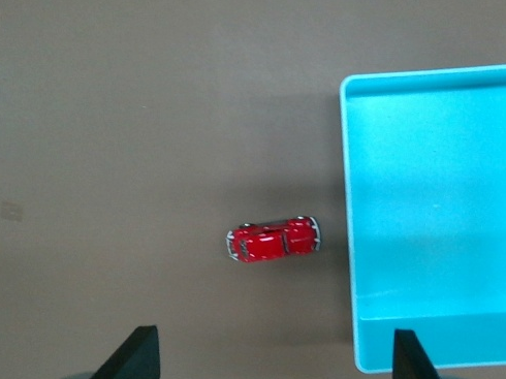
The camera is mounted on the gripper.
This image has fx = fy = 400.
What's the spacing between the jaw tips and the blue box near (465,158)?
Something like 16.0 inches.
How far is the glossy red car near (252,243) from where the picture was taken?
Its depth is about 18.9 inches.
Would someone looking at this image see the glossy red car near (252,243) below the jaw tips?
No.
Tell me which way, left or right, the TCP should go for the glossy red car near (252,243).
For the glossy red car near (252,243), it's left.
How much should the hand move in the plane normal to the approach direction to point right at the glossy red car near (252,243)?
Go 2.0 inches left and 1.4 inches down.
